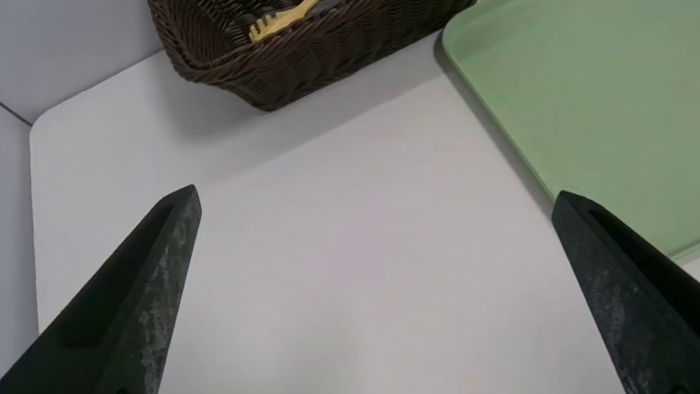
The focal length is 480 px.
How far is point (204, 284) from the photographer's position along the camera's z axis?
1.248ft

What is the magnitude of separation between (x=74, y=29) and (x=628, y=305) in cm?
55.0

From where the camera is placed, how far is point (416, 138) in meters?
0.40

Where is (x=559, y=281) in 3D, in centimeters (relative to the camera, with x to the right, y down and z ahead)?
(14.0, 5.7, 31.7)

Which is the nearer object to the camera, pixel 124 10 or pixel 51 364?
pixel 51 364

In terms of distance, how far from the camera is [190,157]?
44.7 cm

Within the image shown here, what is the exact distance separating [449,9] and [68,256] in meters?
0.41

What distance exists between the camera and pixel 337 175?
0.40 metres

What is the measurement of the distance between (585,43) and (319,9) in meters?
0.23

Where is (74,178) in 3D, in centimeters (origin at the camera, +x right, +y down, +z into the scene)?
(-28.1, -1.9, 47.4)

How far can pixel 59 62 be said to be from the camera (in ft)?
1.65

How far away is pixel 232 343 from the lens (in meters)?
0.35

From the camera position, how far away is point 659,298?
85mm

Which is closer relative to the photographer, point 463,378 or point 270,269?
point 463,378

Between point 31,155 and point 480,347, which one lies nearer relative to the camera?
point 480,347

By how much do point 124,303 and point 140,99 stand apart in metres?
0.47

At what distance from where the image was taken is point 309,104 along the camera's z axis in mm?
442
